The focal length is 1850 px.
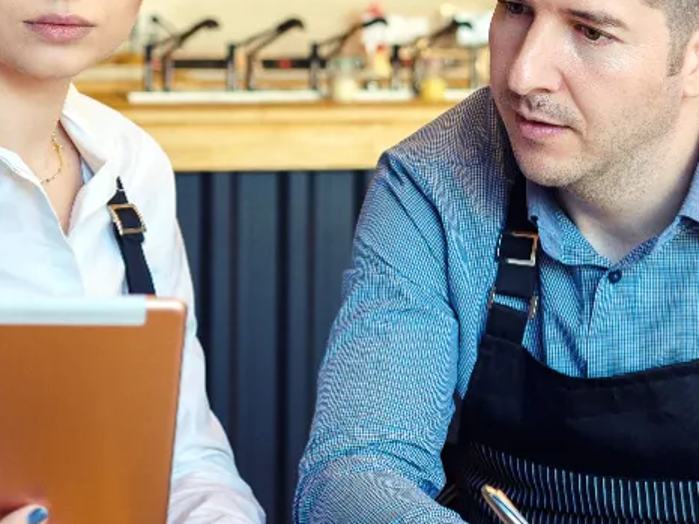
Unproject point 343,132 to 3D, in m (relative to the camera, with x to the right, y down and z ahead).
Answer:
(-0.01, -0.21, 3.07)

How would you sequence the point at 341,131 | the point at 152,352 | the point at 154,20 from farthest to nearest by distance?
the point at 154,20 > the point at 341,131 > the point at 152,352

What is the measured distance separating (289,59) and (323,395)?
2.55 m

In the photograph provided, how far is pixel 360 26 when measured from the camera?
13.0 feet

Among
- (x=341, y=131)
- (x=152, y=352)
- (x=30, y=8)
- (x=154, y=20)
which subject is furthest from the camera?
(x=154, y=20)

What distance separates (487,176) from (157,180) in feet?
1.01

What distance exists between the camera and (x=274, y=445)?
311cm

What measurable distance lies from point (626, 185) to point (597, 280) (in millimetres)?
92

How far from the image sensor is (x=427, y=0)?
22.0 ft

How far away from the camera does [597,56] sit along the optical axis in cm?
160

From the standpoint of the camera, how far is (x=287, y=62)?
4.02m

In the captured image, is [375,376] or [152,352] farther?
[375,376]

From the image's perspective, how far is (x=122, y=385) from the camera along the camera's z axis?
1.01 meters

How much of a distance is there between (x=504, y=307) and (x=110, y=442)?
0.70m

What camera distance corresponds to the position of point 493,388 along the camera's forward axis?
5.55 ft

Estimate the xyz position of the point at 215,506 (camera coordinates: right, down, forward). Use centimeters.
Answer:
(-11, 21, 157)

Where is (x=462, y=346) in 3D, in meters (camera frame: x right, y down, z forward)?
(0.10, 0.08, 1.72)

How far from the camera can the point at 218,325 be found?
3107 mm

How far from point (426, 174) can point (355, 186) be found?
1.39 meters

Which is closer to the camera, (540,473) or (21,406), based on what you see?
(21,406)

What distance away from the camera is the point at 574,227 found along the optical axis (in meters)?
1.71

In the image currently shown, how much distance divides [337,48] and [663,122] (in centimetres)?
230
